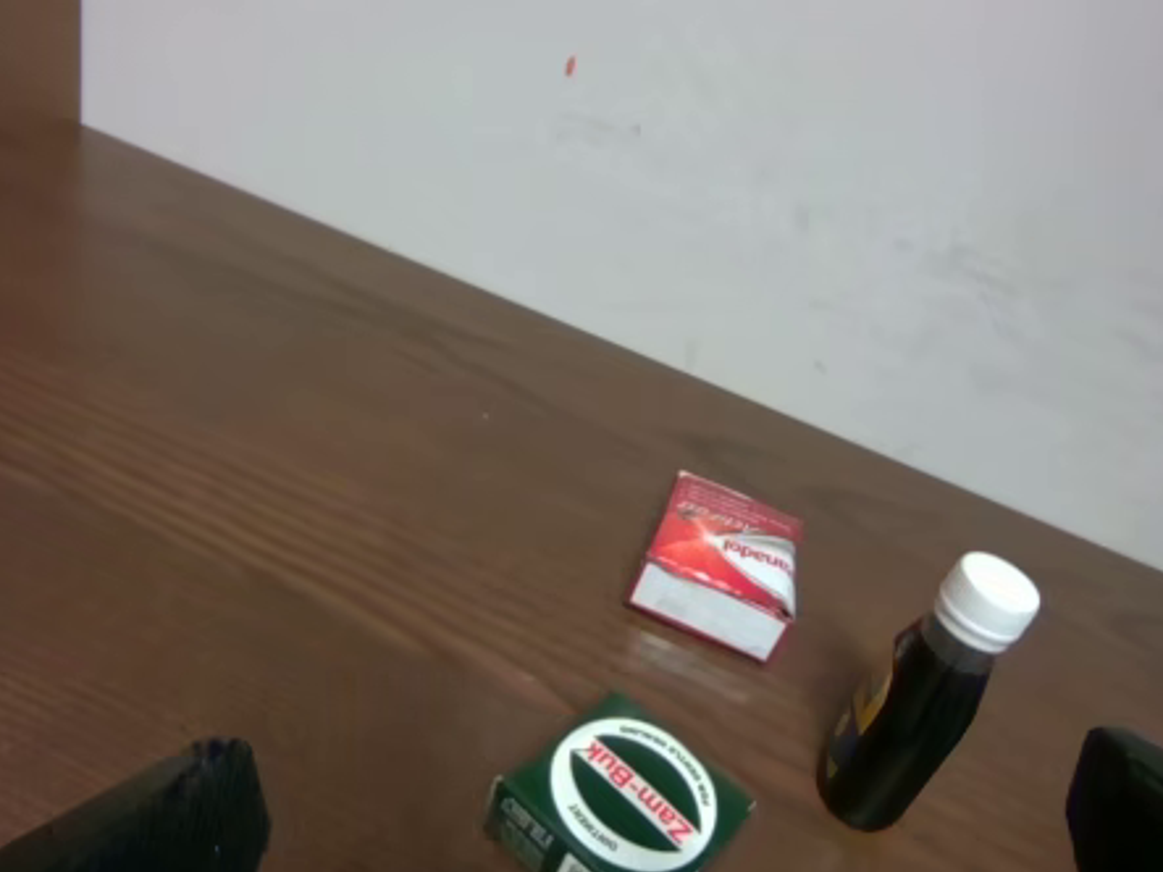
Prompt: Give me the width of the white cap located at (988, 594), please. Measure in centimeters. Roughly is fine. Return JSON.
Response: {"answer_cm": 3}

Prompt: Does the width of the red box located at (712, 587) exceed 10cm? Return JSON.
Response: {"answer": false}

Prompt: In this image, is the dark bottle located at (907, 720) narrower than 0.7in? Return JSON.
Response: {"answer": false}

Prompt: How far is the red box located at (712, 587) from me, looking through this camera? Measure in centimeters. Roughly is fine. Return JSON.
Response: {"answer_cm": 37}

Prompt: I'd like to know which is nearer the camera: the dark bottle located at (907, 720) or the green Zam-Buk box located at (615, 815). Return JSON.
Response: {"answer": "green Zam-Buk box"}

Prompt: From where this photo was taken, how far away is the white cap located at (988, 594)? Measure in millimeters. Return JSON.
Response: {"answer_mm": 276}

